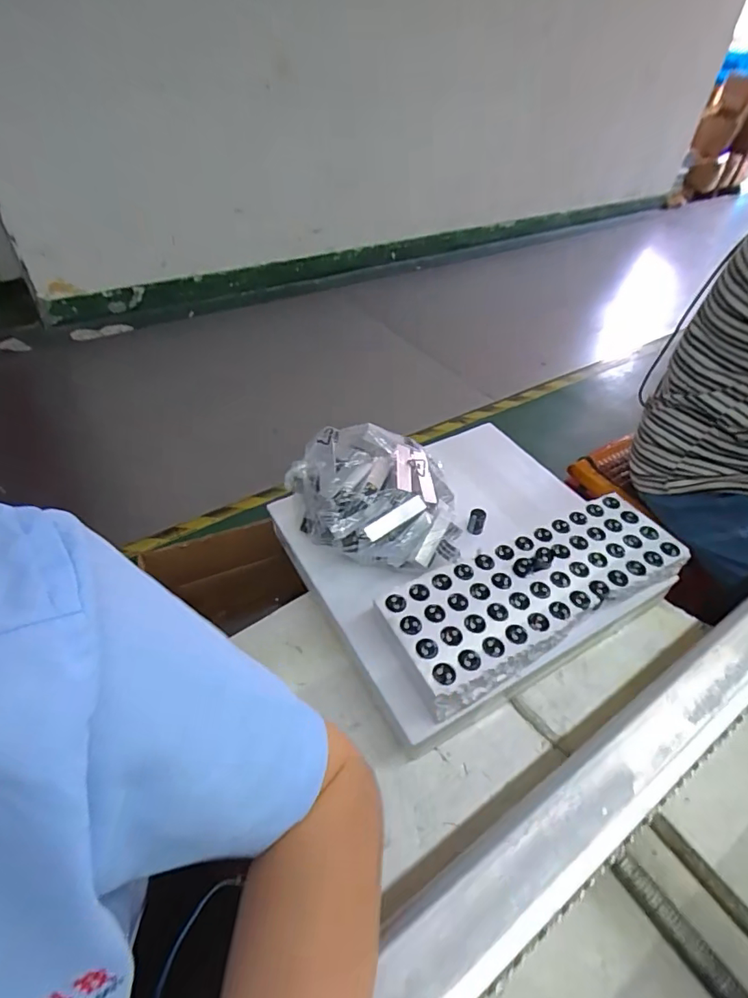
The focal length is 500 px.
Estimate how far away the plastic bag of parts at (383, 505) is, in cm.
64.5
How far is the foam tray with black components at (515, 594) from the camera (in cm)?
59.6
